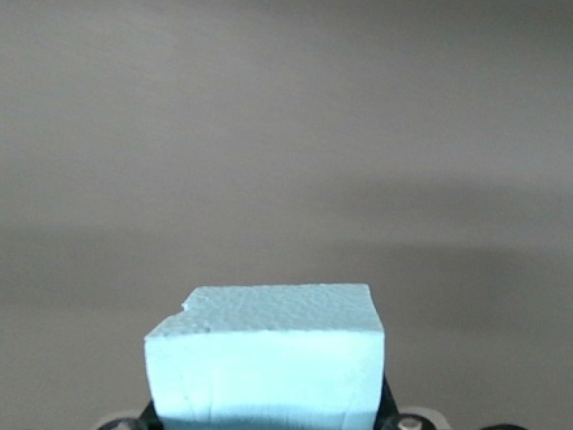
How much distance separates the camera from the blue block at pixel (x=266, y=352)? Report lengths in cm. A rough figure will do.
12

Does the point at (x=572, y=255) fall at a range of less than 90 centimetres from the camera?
yes

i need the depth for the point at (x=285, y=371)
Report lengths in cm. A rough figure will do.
12

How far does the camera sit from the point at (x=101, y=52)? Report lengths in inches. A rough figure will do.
15

